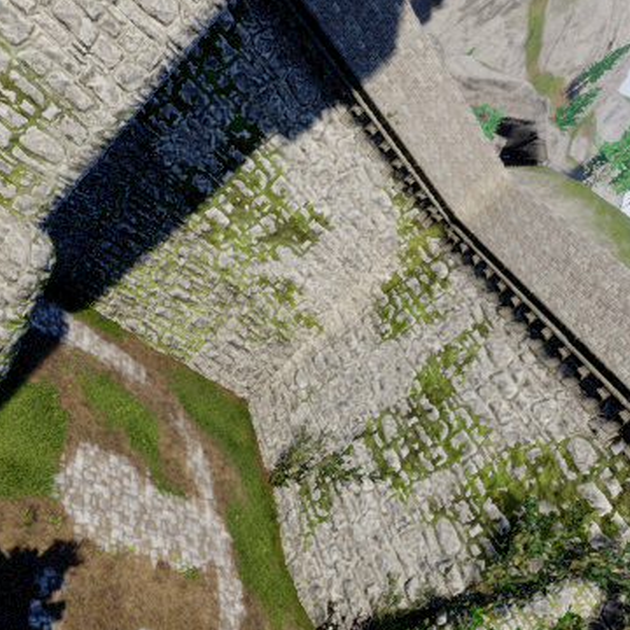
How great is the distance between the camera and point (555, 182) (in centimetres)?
6612

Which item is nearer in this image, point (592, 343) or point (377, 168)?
point (592, 343)

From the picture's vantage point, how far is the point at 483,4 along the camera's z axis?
80.4 m

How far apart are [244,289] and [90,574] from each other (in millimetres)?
14329

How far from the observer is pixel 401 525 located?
66.7 ft

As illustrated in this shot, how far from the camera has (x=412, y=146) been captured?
928 inches

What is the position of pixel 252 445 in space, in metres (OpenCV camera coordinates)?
(-3.01, 6.26, 25.96)

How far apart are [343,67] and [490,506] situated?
51.9ft

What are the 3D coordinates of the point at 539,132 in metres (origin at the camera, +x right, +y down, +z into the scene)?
(22.79, -18.46, 64.77)

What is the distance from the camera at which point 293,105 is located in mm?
21570

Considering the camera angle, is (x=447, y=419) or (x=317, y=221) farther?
(x=317, y=221)

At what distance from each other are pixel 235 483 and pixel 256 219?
11.0 meters

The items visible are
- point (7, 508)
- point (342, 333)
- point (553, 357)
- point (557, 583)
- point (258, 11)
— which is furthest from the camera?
point (342, 333)

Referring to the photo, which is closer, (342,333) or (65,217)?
(65,217)

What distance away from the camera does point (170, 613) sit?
603 inches

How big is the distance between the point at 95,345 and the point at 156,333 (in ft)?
13.2

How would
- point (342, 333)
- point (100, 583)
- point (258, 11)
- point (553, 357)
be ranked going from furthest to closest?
point (342, 333) → point (553, 357) → point (258, 11) → point (100, 583)

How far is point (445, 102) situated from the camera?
2294cm

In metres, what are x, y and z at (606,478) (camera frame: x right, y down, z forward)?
(8.58, 4.99, 17.52)

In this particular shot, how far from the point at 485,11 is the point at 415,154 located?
6732cm

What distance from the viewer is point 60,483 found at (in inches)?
585

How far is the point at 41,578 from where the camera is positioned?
41.3 ft

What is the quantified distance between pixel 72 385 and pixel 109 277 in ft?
18.4
